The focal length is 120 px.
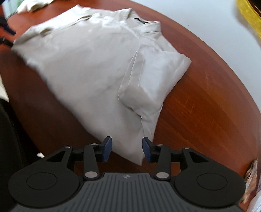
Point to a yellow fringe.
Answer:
[249,14]

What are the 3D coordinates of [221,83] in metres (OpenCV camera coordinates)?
(0.347, -0.101, 0.306)

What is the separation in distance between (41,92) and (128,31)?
0.272 meters

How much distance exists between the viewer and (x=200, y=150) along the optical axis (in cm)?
21.3

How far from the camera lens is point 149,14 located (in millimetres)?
365

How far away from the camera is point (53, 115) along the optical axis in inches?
7.66

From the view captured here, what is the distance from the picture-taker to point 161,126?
0.213 meters

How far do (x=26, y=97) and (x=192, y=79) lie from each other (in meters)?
0.417

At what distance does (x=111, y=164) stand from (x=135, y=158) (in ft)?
0.153

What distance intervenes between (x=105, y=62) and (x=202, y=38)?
535 mm

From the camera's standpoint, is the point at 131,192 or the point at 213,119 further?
the point at 213,119

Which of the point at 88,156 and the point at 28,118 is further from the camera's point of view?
the point at 28,118

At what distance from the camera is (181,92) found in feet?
0.809

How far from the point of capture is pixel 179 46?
31.3 cm

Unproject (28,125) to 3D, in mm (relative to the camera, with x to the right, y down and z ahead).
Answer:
(-192, 27, 175)

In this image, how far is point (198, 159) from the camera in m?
0.070

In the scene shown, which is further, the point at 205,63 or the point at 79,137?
the point at 205,63

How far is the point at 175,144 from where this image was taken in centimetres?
20.6
